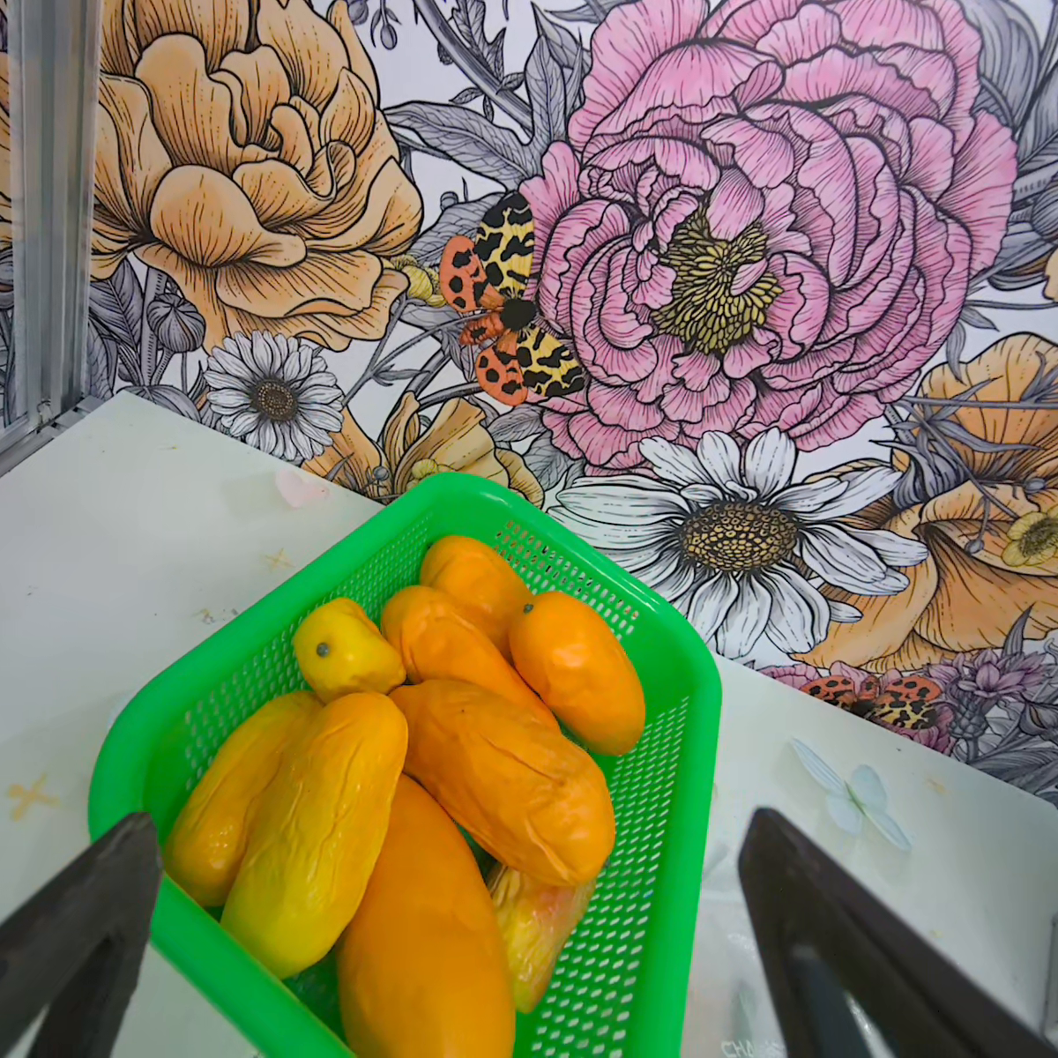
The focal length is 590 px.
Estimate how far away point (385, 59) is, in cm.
39.0
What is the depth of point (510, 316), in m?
0.470
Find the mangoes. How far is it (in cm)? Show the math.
Pixel: (500, 778)
Endpoints: (401, 687), (606, 860)
Apparent span = sqrt((606 - 401)^2 + (860 - 687)^2) = 268 px
Physical span: about 13.8 cm
Distance from the camera = focal length * physical span / apparent span = 590 * 13.8 / 268 = 30.4 cm
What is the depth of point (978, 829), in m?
0.599
